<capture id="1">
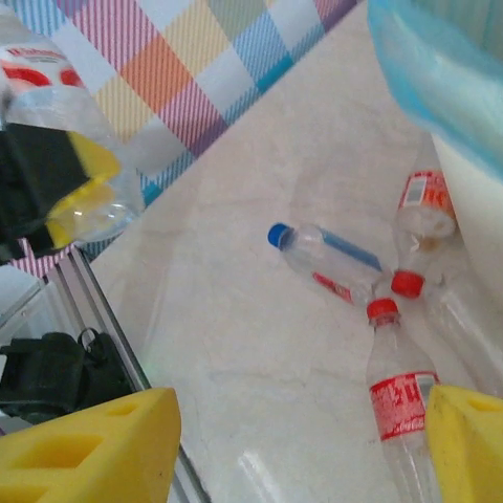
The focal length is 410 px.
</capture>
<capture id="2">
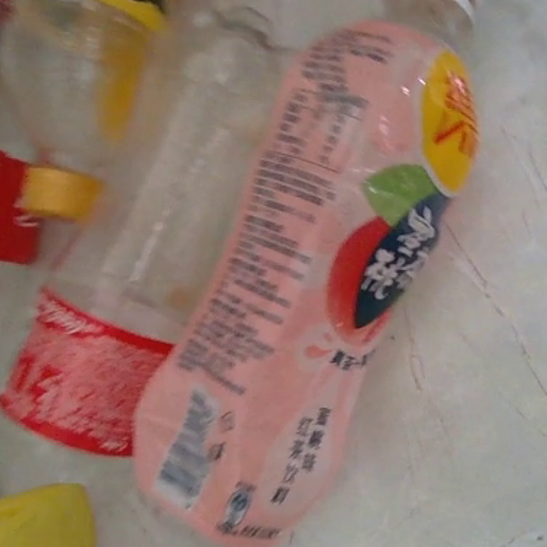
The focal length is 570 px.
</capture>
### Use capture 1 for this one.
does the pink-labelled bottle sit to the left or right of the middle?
Right.

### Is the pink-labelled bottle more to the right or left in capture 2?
Right.

